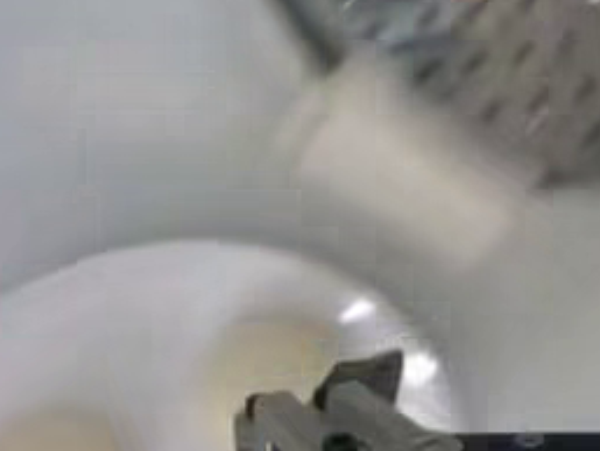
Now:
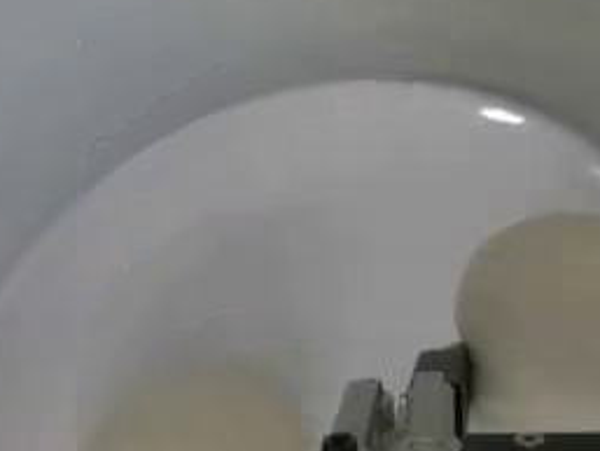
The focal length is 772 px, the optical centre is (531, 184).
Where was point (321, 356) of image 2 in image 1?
[160, 423]
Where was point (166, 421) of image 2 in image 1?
[32, 444]
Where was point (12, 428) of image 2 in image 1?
out of view
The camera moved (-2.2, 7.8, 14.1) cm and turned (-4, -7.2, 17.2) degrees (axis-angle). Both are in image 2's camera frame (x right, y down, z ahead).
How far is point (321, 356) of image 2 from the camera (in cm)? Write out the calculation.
Same point in image 1: (160, 423)
Lens distortion: small
With the camera's turn undone = (160, 423) rotated by (4, 7.2, -17.2) degrees = (351, 435)
Disparity in y = 435 - 356 = 79 px
Pixels from centre = 435 - 184 = 251 px
Depth = (focal length · move down - pixels from centre · move ahead) / disparity = (772 · 7.8 - 251 · 14.1) / 79 = (6021.6 - 3539.1) / 79 = 2482.5 / 79 = 31.4 cm
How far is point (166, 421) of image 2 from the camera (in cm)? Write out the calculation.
Same point in image 1: (32, 444)
Lens distortion: too large to triangulate
Estimated depth ≈ 28.8 cm
